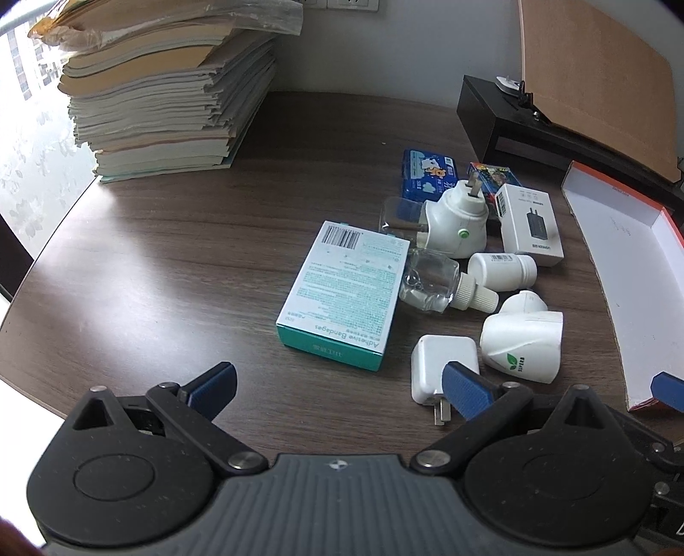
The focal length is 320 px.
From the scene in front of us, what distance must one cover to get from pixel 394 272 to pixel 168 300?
18.3 centimetres

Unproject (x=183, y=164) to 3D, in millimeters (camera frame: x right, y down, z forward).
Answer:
(-191, -156, 335)

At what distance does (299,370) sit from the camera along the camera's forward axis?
0.211m

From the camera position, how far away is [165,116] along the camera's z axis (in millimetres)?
269

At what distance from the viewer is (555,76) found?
295mm

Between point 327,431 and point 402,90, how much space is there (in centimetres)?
55.4

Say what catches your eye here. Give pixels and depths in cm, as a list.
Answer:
- table [171, 265]: 26.0 cm

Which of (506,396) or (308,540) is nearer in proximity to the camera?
(308,540)

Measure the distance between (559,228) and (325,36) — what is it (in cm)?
47.2

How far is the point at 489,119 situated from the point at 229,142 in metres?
0.321

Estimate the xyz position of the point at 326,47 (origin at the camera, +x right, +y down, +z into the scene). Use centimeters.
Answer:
(-2.3, -42.3, 43.5)

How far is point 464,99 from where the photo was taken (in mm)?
423

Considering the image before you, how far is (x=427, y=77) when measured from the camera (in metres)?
0.455

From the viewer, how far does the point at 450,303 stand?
0.226 metres

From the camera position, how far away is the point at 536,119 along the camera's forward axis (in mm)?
317

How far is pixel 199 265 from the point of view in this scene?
260mm

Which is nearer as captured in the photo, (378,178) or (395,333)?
(395,333)
